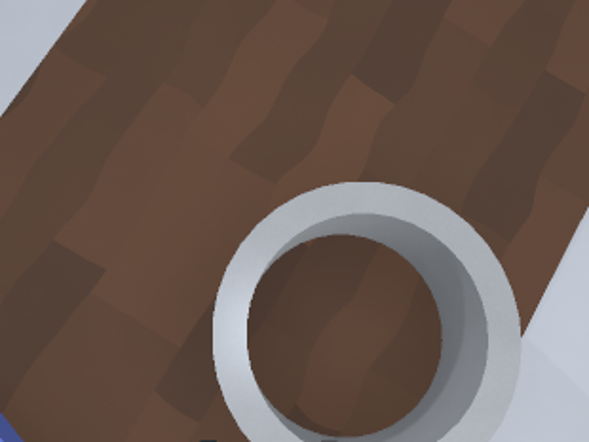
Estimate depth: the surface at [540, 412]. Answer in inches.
10.3 inches.

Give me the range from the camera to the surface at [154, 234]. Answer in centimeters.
25.9 centimeters.

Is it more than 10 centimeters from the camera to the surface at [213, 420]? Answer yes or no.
Yes.

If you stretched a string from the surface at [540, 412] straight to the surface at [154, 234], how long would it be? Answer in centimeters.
16.2 centimeters.

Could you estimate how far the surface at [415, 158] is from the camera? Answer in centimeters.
27.3 centimeters.

